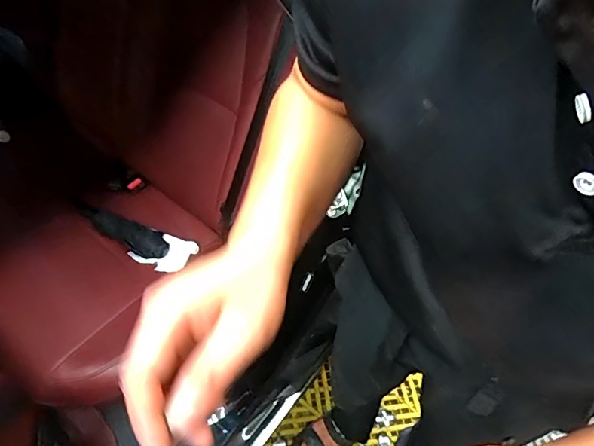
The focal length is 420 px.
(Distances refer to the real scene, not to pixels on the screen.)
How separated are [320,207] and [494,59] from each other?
20.1cm

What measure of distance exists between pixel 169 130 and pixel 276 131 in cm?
88.6

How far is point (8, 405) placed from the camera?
3.678ft

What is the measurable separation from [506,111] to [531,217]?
0.06m

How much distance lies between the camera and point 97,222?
3.412 ft

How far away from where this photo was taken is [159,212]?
1152mm

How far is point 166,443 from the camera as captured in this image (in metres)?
0.22

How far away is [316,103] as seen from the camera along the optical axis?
388 millimetres

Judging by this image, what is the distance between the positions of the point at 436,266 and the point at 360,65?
0.16 metres

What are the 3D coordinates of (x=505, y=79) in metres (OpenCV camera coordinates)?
(0.096, -0.066, 0.193)

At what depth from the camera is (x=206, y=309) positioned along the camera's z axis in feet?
0.80

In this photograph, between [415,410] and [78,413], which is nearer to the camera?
[78,413]

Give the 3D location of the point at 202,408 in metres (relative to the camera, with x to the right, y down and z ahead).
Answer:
(-0.052, 0.102, 0.232)

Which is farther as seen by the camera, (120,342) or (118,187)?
(118,187)

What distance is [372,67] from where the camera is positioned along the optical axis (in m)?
0.23

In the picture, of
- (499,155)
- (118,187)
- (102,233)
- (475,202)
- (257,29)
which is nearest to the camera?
(499,155)

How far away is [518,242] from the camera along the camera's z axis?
0.24m

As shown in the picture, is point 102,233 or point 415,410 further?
point 415,410

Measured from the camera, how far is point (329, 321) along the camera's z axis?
1.06 m

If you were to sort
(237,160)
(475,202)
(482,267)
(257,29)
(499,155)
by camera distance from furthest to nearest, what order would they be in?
(237,160), (257,29), (482,267), (475,202), (499,155)

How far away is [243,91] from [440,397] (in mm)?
702

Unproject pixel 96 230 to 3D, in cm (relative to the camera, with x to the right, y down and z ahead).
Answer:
(-49.1, 1.8, 103.4)

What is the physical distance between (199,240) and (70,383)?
42.6 cm
